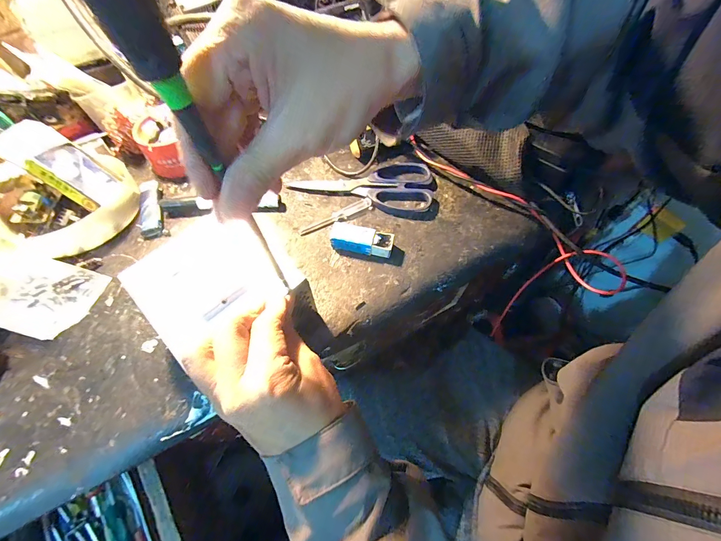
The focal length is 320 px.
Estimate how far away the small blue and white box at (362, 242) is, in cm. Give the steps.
Edge pixels: (329, 234), (392, 248)
Real size across the line of sight ≈ 7.0 cm
Apparent size = sqrt((392 - 329)^2 + (248 - 234)^2) = 65 px
Depth = focal length * real size / apparent size = 320 * 7.0 / 65 = 34.5 cm
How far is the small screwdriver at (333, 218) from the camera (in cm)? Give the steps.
Edge pixels: (300, 235), (371, 201)
Real size across the line of sight ≈ 9.2 cm
Apparent size = sqrt((371 - 300)^2 + (235 - 201)^2) = 79 px
Depth = focal length * real size / apparent size = 320 * 9.2 / 79 = 37.3 cm
